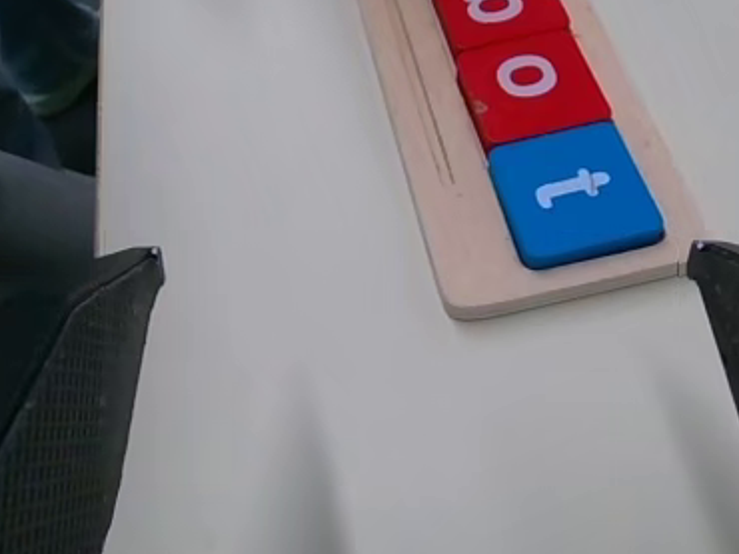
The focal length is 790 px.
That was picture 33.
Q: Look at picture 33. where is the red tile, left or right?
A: right
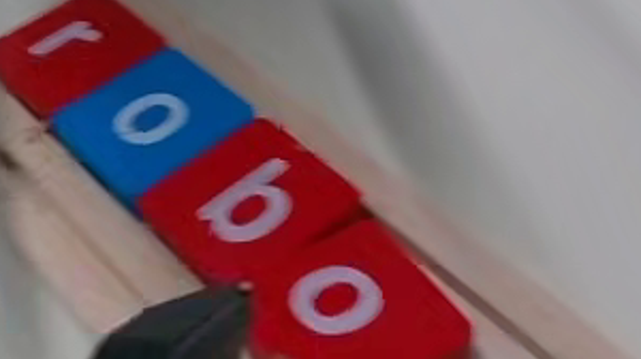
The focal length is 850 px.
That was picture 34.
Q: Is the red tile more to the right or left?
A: left
